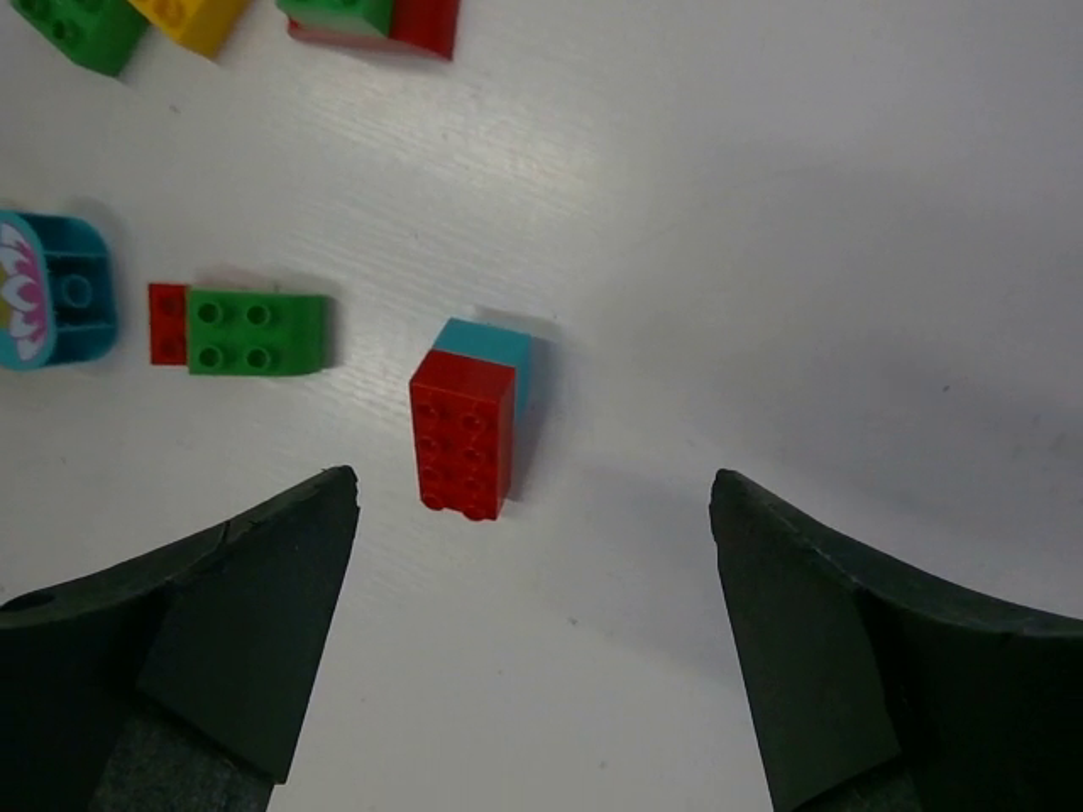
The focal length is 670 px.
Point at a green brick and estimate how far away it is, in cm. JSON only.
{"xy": [242, 334], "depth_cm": 23.8}
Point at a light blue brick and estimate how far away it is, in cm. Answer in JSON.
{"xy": [483, 342], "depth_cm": 22.9}
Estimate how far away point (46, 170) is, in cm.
27.0
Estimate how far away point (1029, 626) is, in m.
0.06
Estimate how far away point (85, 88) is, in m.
0.26
